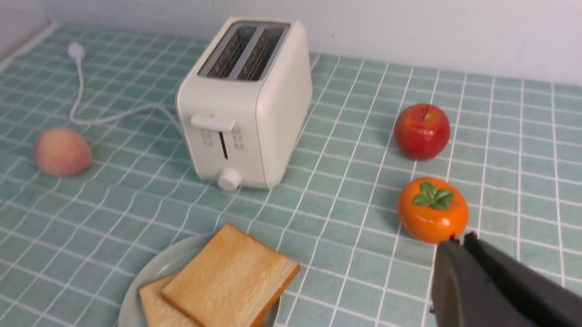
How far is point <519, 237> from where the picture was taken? Approximately 51.7cm.
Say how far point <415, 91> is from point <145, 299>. Around 55.4cm, point to point.
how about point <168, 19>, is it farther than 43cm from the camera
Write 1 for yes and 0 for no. 1
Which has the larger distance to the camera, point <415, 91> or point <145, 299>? It would be point <415, 91>.
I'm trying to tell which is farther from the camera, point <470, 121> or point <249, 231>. I'd go with point <470, 121>.
